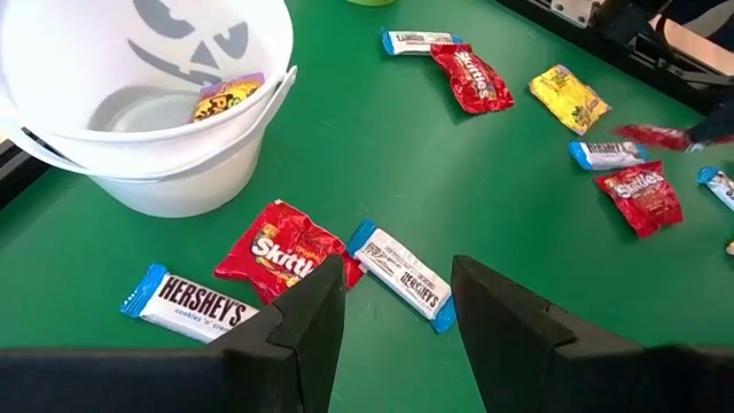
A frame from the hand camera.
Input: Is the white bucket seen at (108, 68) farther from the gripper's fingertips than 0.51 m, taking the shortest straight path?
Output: no
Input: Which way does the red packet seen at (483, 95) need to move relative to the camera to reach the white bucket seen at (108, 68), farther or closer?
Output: closer
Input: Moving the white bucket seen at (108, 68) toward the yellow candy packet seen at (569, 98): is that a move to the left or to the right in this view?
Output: right
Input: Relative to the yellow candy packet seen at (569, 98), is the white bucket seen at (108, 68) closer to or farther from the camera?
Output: closer
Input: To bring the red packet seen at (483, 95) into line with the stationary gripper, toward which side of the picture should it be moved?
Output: left
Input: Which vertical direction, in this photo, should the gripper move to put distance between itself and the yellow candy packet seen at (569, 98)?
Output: down
